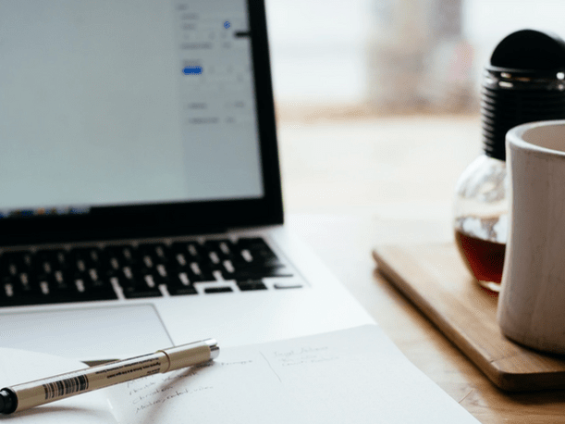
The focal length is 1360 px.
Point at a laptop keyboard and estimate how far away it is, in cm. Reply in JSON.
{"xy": [29, 278], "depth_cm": 73.4}
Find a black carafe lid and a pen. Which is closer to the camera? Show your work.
Black carafe lid: pixel (528, 85), depth ≈ 69.7 cm
Pen: pixel (101, 376), depth ≈ 58.6 cm
Comparison: 58.6 < 69.7
Answer: pen
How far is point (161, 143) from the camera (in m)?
0.811
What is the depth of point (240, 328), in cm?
68.5
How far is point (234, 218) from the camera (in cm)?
81.7
